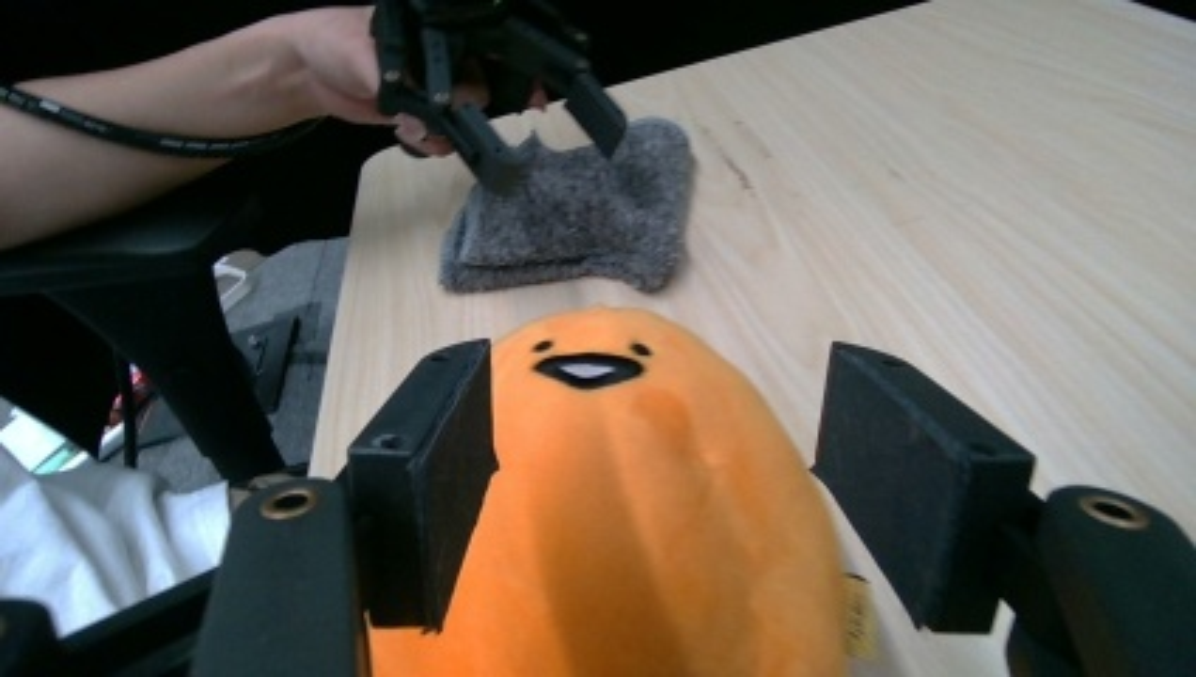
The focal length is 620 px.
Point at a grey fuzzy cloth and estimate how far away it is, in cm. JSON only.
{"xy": [588, 218], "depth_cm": 33.2}
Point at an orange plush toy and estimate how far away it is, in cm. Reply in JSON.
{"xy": [653, 568], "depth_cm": 12.3}
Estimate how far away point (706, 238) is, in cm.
35.3
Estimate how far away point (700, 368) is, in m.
0.165
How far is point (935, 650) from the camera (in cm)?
18.8
